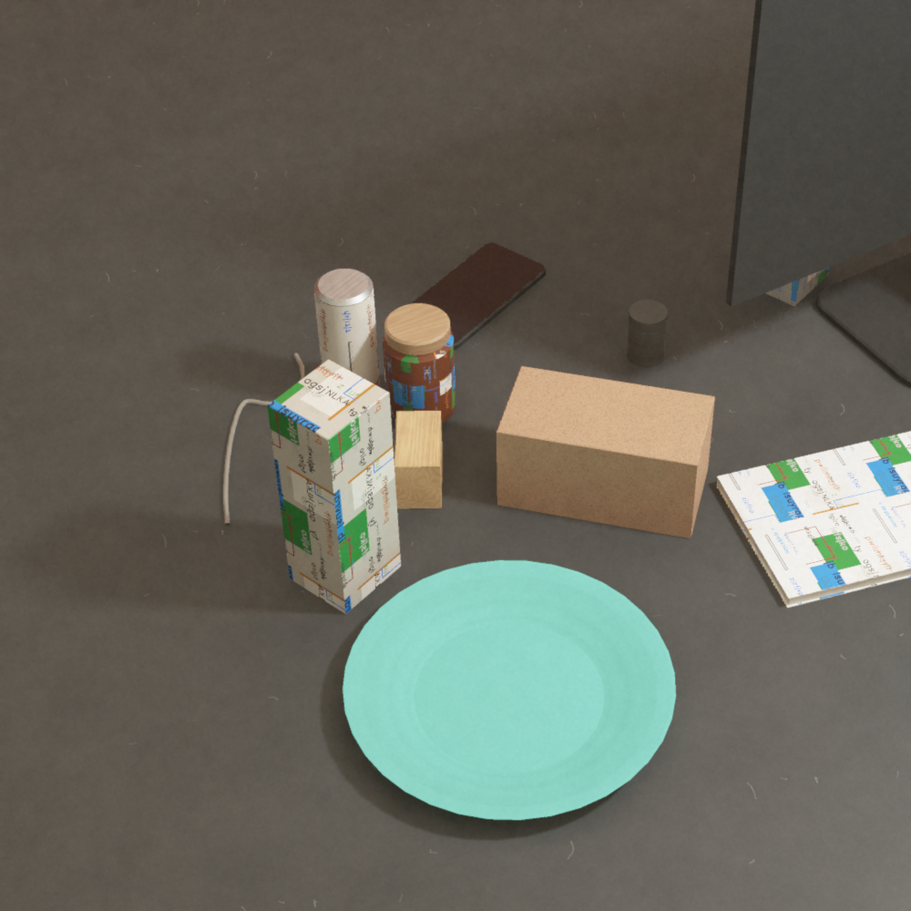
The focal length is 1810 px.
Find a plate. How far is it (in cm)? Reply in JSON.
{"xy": [509, 690], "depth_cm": 144.0}
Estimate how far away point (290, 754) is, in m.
1.404
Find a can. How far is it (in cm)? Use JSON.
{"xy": [348, 322], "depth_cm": 161.3}
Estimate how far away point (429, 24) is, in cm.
220.2
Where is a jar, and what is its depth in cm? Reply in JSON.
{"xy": [419, 360], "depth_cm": 161.0}
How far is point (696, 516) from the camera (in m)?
1.581
